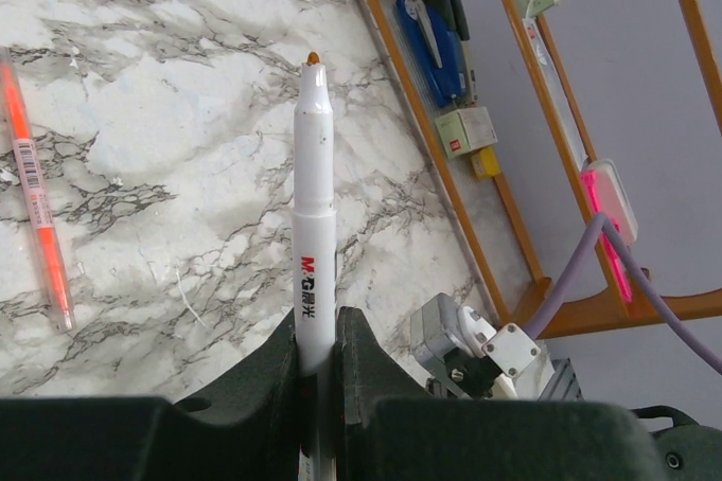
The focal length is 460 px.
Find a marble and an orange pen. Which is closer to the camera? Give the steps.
Marble: pixel (159, 79), depth: about 31.7 cm
Orange pen: pixel (10, 89), depth: about 23.8 cm
Comparison: 23.8 < 31.7
Answer: orange pen
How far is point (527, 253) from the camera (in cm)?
72.8
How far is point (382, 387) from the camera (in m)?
0.08
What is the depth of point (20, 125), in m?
0.24
